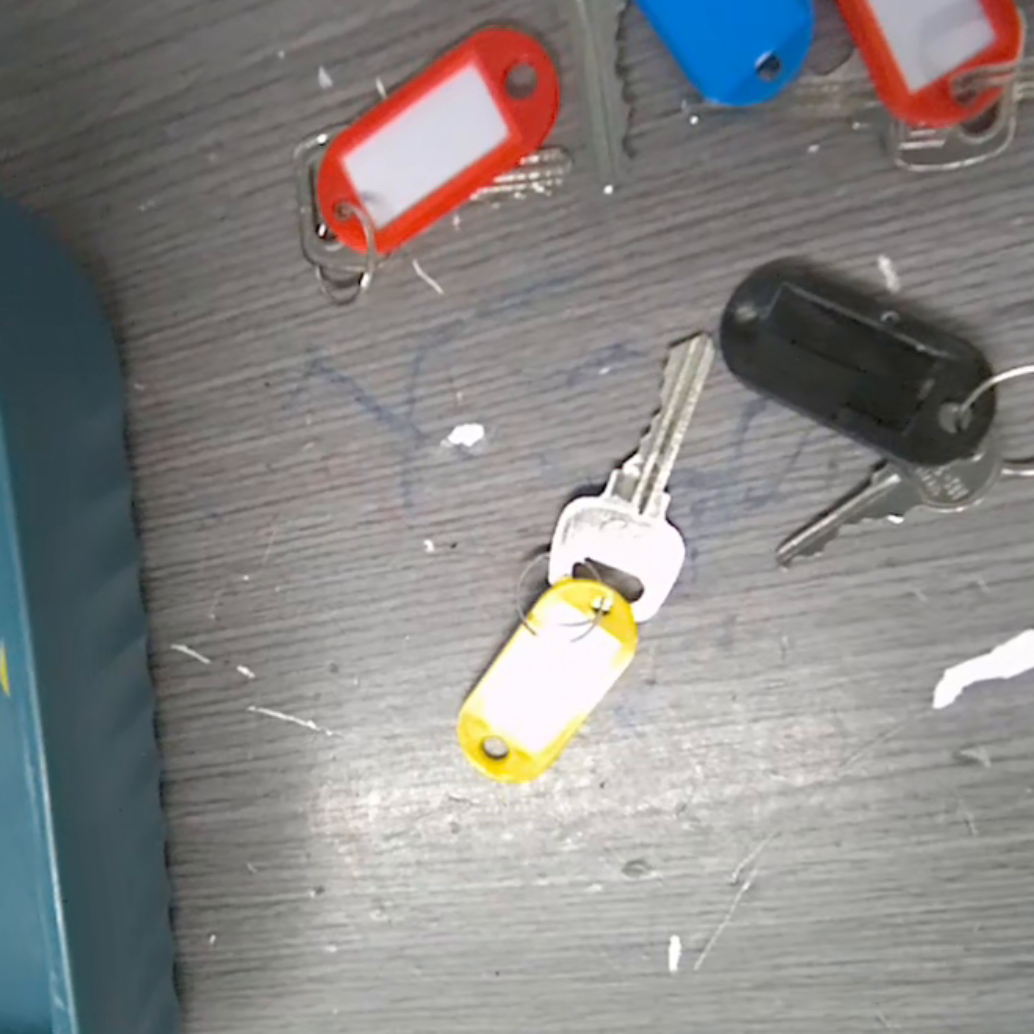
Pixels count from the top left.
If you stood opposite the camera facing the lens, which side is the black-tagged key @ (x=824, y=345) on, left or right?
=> left
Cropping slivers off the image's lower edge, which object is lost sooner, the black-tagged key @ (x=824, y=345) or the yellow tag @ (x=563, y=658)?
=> the yellow tag
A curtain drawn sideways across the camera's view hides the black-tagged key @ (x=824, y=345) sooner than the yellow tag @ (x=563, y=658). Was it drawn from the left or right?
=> right
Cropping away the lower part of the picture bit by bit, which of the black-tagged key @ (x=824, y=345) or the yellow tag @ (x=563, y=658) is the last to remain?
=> the black-tagged key
